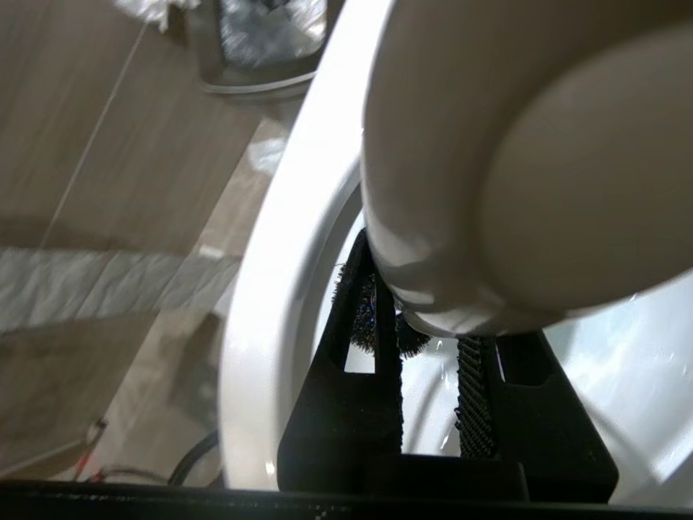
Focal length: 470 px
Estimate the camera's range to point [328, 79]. Roughly 291 mm.
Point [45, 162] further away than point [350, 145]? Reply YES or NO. YES.
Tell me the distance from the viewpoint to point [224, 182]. Roughly 801 mm.
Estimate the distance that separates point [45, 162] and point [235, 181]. Roughly 309 mm.
